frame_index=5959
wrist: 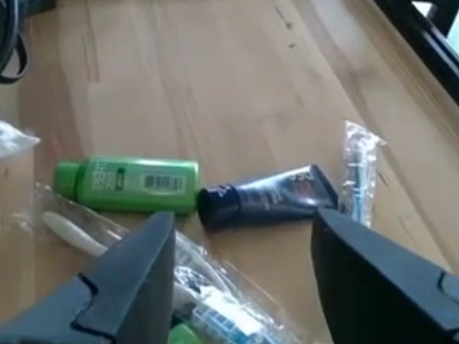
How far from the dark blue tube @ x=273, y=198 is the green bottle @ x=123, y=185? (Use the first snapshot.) 10.0 cm
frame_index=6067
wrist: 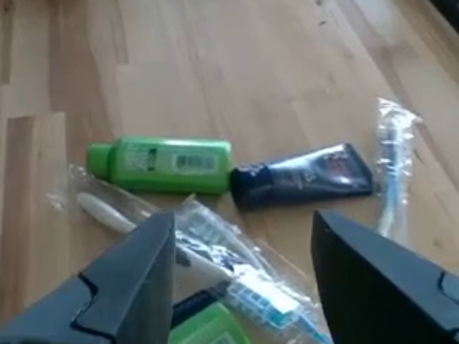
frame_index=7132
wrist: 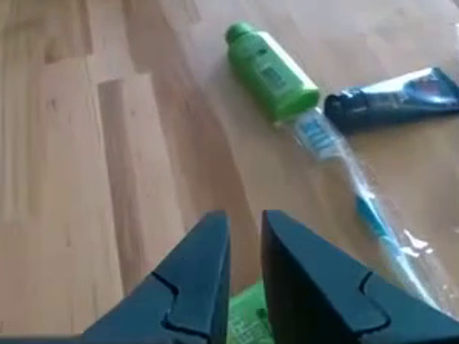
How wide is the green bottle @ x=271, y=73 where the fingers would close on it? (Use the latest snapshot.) 3.9 cm
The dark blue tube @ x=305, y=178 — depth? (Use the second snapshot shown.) 33.0 cm
